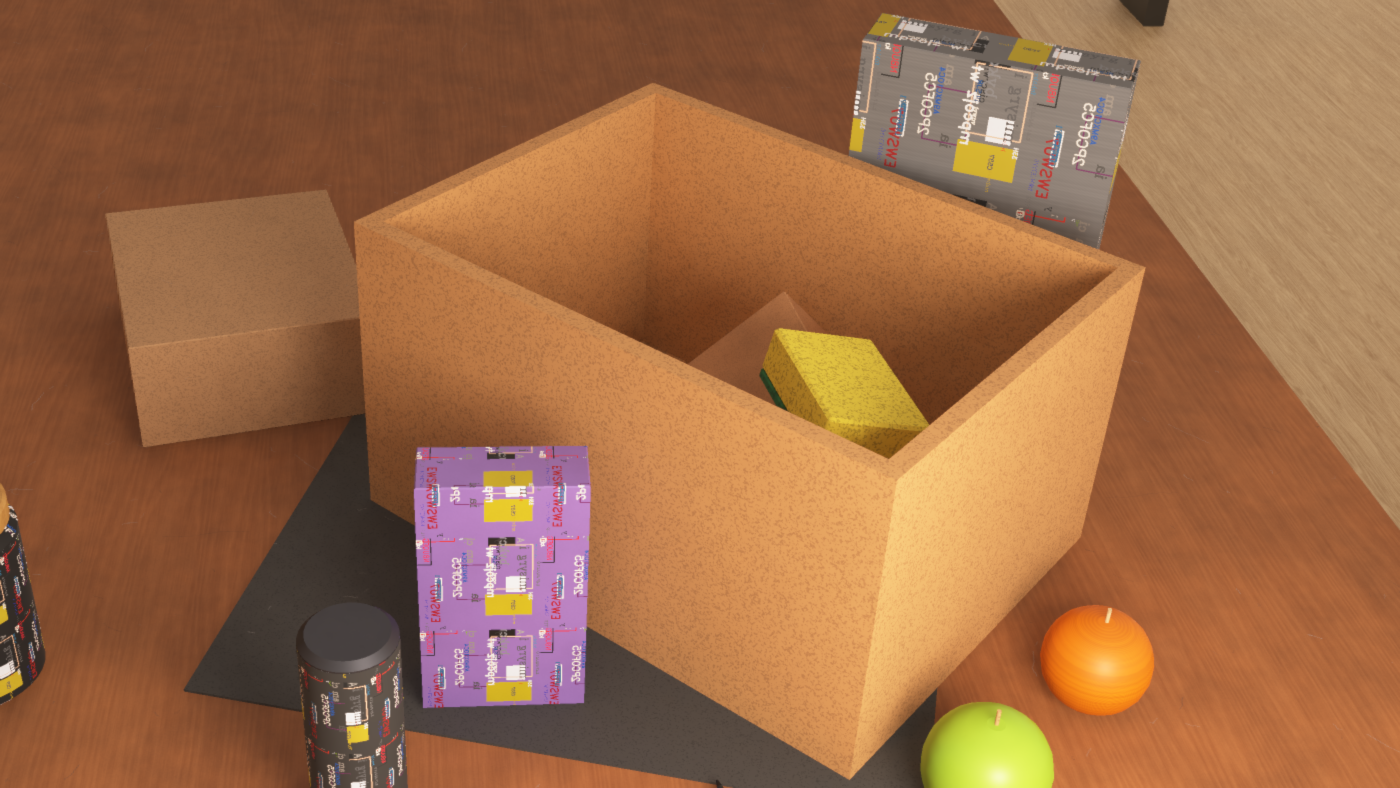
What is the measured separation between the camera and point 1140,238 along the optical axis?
157.3 centimetres

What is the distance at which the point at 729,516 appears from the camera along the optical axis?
0.953m

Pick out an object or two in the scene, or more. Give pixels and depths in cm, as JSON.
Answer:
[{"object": "sponge", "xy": [841, 389], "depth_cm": 98.8}]

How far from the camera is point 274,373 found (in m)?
1.213

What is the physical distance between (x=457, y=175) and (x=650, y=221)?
22.4 centimetres

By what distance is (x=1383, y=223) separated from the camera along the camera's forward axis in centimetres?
338.8

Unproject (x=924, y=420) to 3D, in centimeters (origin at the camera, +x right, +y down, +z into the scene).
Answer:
(13.1, 1.5, 98.4)

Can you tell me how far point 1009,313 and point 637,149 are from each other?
0.309 metres

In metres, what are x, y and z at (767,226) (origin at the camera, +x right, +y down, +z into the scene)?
(0.049, -0.122, 1.229)

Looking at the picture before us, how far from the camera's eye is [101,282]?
139.5 cm

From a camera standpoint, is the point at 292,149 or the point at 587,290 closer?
the point at 587,290

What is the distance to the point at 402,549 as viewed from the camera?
1.134m

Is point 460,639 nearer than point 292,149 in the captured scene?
Yes

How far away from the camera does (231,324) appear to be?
1.194m

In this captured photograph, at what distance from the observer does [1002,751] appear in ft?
3.025

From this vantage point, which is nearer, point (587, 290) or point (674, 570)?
point (674, 570)

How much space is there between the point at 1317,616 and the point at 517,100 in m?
0.968

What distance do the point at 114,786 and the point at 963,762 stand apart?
1.563 ft
